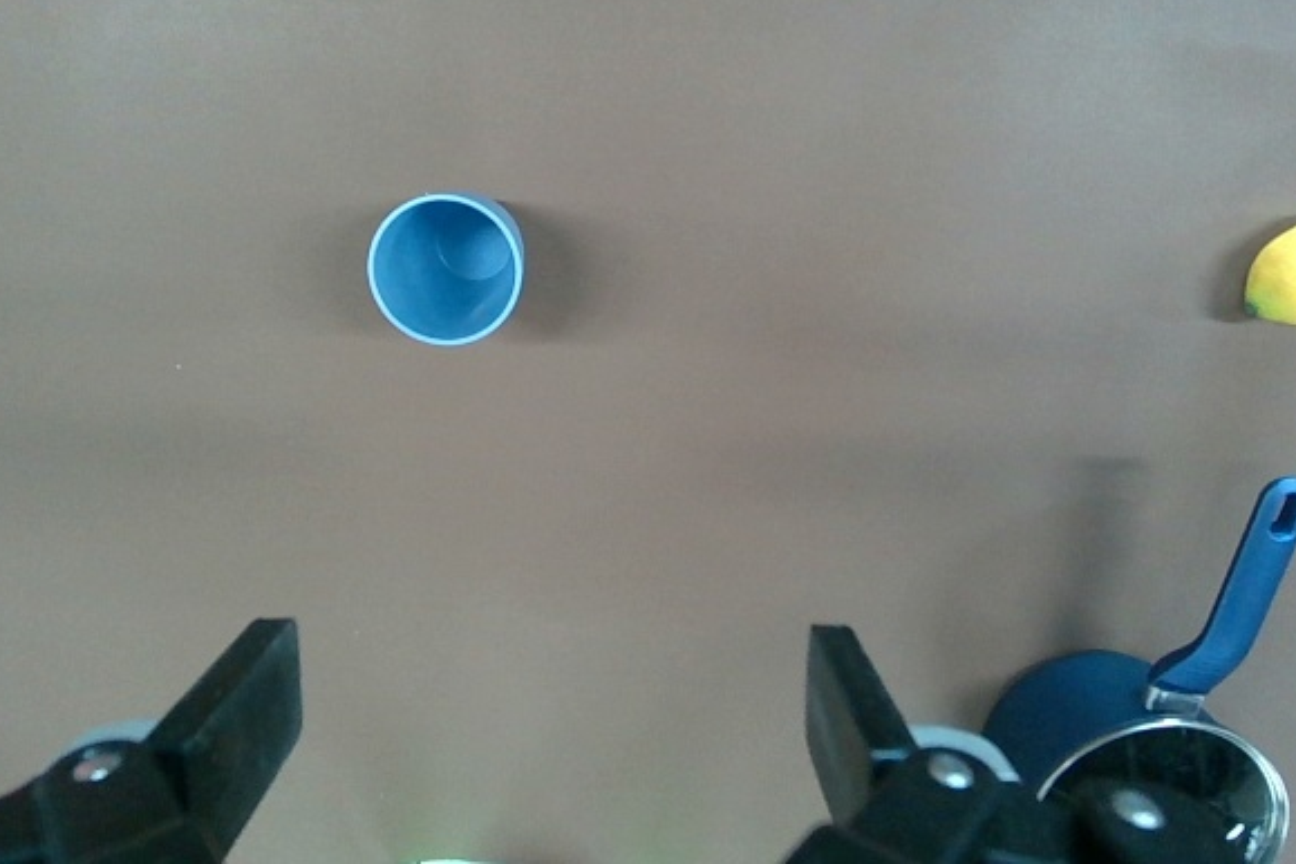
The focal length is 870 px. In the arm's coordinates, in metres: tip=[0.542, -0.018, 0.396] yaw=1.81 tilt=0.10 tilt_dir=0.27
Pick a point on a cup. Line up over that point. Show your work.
Cup: pixel (446, 254)
Spot straight below the gripper: (593, 291)
Gap right in the image ≈ -0.091 m
Gap up in the image ≈ 0.026 m
Image right, in the arm's axes = (cos(yaw), sin(yaw)) = (cos(1.81), sin(1.81)) = (-0.237, 0.972)
Image up, in the arm's axes = (-sin(yaw), cos(yaw)) = (-0.972, -0.237)
Move = gap right · image right + gap up · image up = -0.091 · (-0.237, 0.972) + 0.026 · (-0.972, -0.237) = (-0.004, -0.095) m
Goal = tip + move = (0.542, -0.018) + (-0.004, -0.095) = (0.538, -0.113) m
Length of the move = √((-0.004)² + (-0.095)²) = 0.095 m
Lined up already (within 0.02 m)? 0.095 ≥ 0.02, so no
